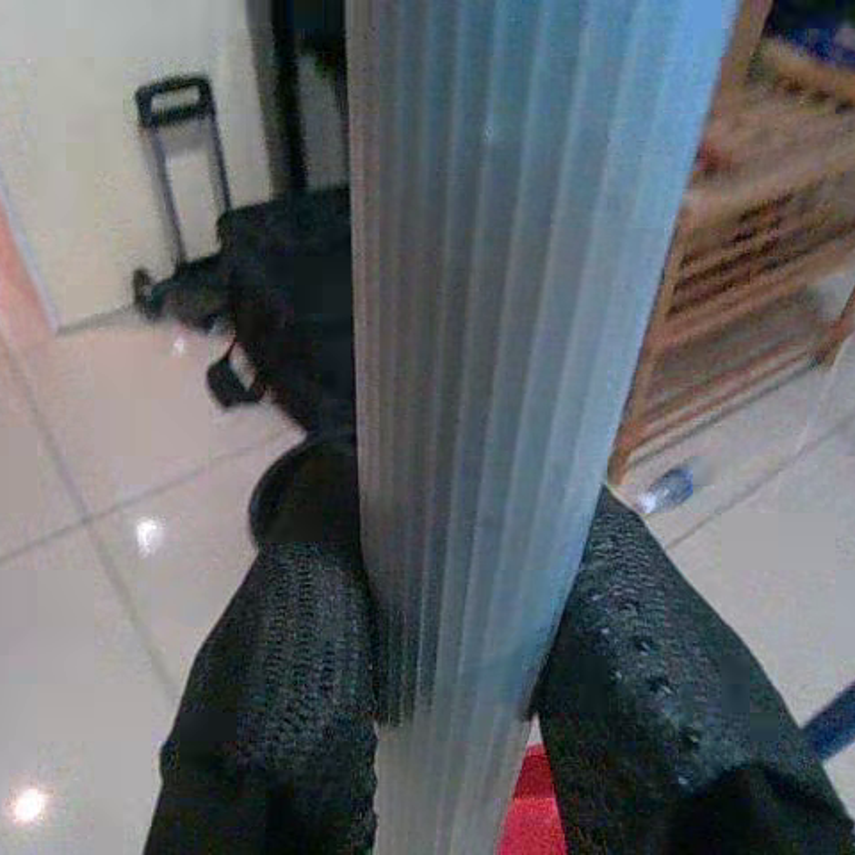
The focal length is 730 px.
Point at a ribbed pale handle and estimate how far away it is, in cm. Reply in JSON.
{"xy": [480, 423], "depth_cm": 5.6}
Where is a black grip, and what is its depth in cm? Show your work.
Pixel: (152, 116)
Opposite edges: (138, 107), (211, 92)
Size in the image = √((211 - 138)² + (107 - 92)²) = 75 px
Physical size ≈ 13.7 cm
Distance = focal length · physical size / size in the image = 730 · 13.7 / 75 = 133.3 cm
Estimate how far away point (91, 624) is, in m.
0.946
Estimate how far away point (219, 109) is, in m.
1.380
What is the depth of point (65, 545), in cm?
103.5
